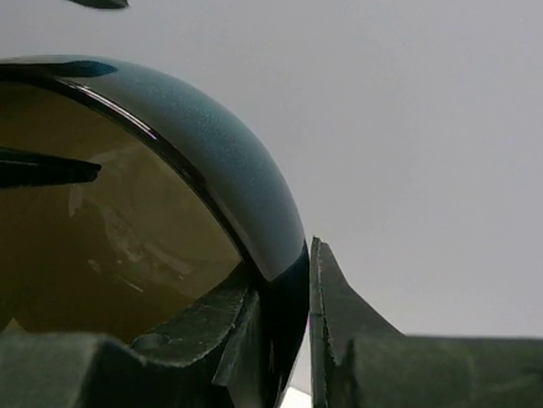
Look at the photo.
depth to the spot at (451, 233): 0.55 m
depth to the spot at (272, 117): 0.54 m
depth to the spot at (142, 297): 0.18 m
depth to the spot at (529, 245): 0.53 m
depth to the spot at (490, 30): 0.46 m
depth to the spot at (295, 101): 0.53 m
